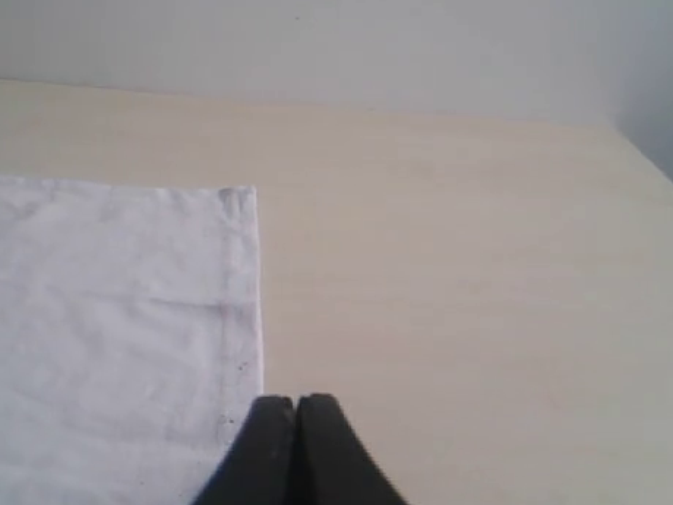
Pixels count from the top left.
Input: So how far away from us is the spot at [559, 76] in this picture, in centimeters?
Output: 68.5cm
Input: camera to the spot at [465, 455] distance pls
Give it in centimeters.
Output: 35.1cm
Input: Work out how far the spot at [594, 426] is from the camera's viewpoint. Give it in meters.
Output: 0.382m
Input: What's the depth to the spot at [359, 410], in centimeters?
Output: 36.3cm
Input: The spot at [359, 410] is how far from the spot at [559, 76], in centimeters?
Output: 44.7cm
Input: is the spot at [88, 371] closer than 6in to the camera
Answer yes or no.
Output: no
